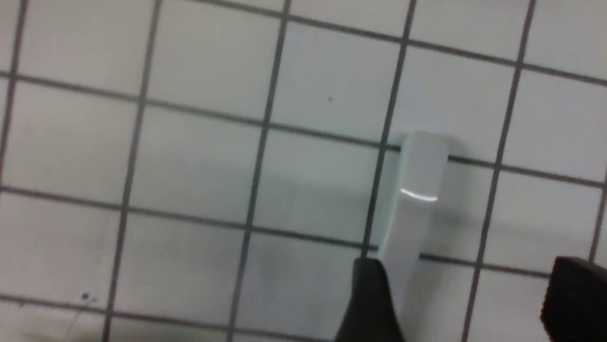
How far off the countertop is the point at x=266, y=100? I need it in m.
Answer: ~0.000 meters
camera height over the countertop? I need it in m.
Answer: ~0.172 meters
